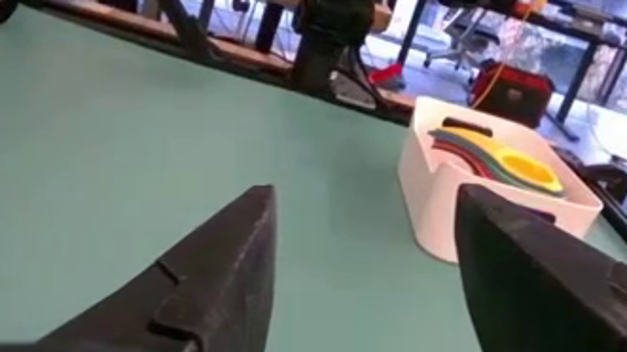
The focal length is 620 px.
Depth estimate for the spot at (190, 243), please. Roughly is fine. About 82 millimeters
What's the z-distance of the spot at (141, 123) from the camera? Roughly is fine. About 597 millimeters
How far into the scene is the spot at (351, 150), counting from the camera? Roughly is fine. About 698 millimeters
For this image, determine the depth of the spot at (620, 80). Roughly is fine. About 4932 millimeters
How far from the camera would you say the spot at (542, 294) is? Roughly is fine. About 77 millimeters
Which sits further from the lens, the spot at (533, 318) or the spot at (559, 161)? The spot at (559, 161)
